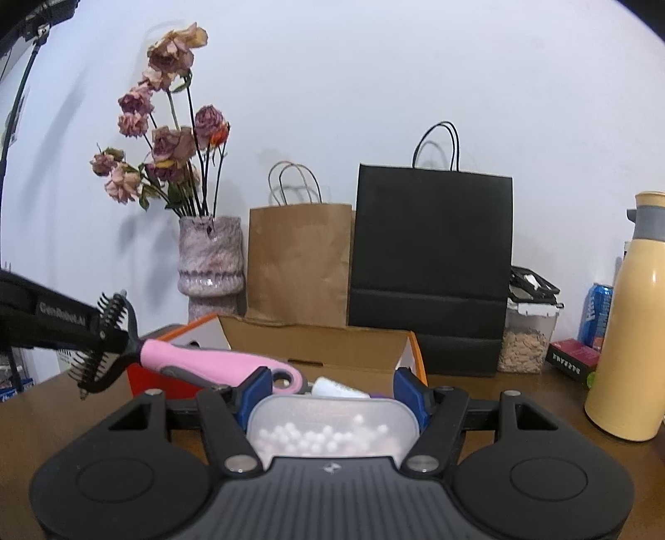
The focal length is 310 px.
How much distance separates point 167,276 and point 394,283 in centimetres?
55.0

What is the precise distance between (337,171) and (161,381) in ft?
1.55

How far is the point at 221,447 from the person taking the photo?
0.200 feet

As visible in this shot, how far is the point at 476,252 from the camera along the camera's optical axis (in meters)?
0.43

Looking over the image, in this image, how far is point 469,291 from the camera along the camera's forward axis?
0.44 metres

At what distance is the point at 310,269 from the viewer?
53.3 cm

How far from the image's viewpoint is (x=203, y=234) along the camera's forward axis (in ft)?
1.65

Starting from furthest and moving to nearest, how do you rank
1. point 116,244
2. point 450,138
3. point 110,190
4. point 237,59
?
1. point 116,244
2. point 237,59
3. point 450,138
4. point 110,190

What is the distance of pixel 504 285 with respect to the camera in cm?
42.7

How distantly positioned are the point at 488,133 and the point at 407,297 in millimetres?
373

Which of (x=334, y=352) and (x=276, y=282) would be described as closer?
(x=334, y=352)

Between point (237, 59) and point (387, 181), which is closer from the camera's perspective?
point (387, 181)

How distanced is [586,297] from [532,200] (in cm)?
24.3

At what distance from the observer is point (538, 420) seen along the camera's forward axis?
6.9 centimetres

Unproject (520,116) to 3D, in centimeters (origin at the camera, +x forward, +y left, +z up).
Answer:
(46.1, -38.2, 37.5)

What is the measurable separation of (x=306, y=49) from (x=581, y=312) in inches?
32.79

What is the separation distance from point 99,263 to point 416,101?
942mm

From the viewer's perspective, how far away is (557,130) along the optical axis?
44.6 cm

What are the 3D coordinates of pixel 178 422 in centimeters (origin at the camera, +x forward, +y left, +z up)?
(8.2, 4.8, -3.8)

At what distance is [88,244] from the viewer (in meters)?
0.74

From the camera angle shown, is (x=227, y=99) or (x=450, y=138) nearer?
(x=450, y=138)

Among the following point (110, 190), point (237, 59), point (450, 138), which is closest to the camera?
point (110, 190)

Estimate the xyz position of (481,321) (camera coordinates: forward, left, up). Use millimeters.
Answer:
(444, -231, -33)
